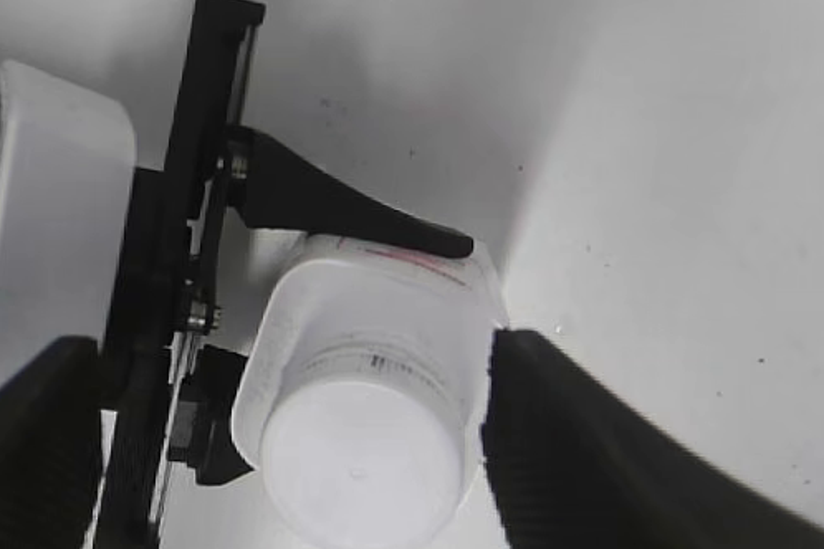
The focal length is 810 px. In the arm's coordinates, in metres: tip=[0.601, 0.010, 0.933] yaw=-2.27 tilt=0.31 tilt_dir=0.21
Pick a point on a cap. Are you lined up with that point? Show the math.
Cap: pixel (363, 463)
Where the gripper would land: (356, 277)
Offset right in the picture ≈ 0.006 m
Offset up in the picture ≈ -0.026 m
Picture right, in the arm's axes = (cos(yaw), sin(yaw)) = (cos(-2.27), sin(-2.27)) = (-0.644, -0.765)
Picture up, in the arm's axes = (-sin(yaw), cos(yaw)) = (0.765, -0.644)
Move = offset right · picture right + offset up · picture up = 0.006 · (-0.644, -0.765) + (-0.026) · (0.765, -0.644) = (-0.024, 0.012) m
New position = tip + move = (0.601, 0.010) + (-0.024, 0.012) = (0.577, 0.022) m
Distance to move = √((-0.024)² + 0.012²) = 0.027 m
Lined up (within 0.02 m)? 0.027 ≥ 0.02, so no
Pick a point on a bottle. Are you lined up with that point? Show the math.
Bottle: pixel (391, 311)
Where the gripper would land: (356, 277)
Offset right in the picture ≈ 0.008 m
Offset up in the picture ≈ -0.006 m
Picture right, in the arm's axes = (cos(yaw), sin(yaw)) = (cos(-2.27), sin(-2.27)) = (-0.644, -0.765)
Picture up, in the arm's axes = (-sin(yaw), cos(yaw)) = (0.765, -0.644)
Move = offset right · picture right + offset up · picture up = 0.008 · (-0.644, -0.765) + (-0.006) · (0.765, -0.644) = (-0.010, -0.002) m
New position = tip + move = (0.601, 0.010) + (-0.010, -0.002) = (0.591, 0.008) m
Distance to move = √((-0.010)² + (-0.002)²) = 0.010 m
Lined up (within 0.02 m)? 0.010 < 0.02, so yes
